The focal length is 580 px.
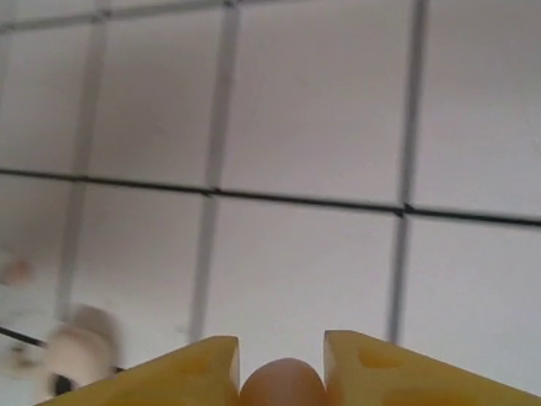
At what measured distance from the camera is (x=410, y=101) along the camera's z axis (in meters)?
0.24

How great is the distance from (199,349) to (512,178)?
171mm

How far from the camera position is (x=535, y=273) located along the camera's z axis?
0.21 metres

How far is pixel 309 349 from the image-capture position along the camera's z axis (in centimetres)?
25.8

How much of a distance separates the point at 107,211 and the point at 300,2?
15.8 centimetres

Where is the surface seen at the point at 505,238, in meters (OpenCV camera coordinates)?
(0.088, 0.013, 0.219)

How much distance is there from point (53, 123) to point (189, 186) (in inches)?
4.71

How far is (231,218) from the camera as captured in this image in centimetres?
28.4

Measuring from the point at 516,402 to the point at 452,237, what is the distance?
16.7cm

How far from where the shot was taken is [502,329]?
218 millimetres

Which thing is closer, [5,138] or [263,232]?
[263,232]

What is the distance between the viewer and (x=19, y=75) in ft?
1.25

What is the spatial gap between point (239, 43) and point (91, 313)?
17.1cm

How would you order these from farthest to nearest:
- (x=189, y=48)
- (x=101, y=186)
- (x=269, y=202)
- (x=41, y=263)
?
1. (x=41, y=263)
2. (x=101, y=186)
3. (x=189, y=48)
4. (x=269, y=202)

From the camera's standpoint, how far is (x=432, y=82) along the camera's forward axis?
23.6 cm

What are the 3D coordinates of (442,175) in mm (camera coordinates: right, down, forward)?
(69, -11, 232)

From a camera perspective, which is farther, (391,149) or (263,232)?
(263,232)

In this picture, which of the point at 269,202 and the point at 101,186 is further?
the point at 101,186

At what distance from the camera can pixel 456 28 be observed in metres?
0.23

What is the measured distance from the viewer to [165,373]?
7.8cm

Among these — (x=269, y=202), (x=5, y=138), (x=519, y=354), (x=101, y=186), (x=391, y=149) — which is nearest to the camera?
(x=519, y=354)

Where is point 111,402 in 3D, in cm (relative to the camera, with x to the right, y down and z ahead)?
(-1.9, 2.4, 7.2)

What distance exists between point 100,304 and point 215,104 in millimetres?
131
